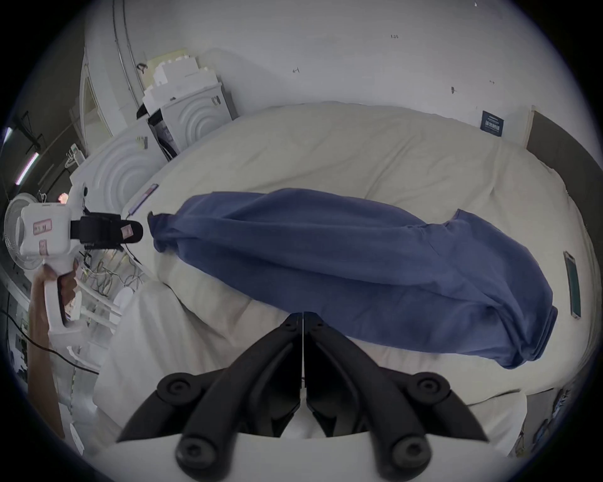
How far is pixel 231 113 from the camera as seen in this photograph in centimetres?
126.2

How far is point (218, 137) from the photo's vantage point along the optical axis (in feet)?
2.52

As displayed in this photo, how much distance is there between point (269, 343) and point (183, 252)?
27.8cm

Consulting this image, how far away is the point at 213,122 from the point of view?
1049 millimetres

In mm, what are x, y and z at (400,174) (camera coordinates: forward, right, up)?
(323, 209, 140)

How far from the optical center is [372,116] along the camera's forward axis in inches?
23.96

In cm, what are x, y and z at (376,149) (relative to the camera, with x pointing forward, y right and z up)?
(39.6, 19.4, 23.7)

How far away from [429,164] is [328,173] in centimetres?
25.5

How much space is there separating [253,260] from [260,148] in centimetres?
43.1

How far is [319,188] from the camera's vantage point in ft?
1.08

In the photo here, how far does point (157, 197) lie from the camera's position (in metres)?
0.50

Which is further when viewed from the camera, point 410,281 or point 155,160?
point 155,160

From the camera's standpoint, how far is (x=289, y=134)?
1.820 ft

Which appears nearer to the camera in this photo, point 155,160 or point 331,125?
point 331,125

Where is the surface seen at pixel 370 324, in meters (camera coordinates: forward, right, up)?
(0.174, 0.077, -0.092)

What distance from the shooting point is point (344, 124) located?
55.6cm

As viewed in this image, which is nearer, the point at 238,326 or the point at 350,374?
the point at 350,374

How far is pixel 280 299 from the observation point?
20.5 cm

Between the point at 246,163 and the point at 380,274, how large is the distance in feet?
1.49

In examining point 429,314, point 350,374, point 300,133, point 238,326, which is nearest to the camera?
point 350,374

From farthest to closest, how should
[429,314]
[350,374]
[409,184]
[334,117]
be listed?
[334,117] → [409,184] → [429,314] → [350,374]

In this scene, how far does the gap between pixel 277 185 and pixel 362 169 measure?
7.30 inches

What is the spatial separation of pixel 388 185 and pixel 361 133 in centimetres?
28.9
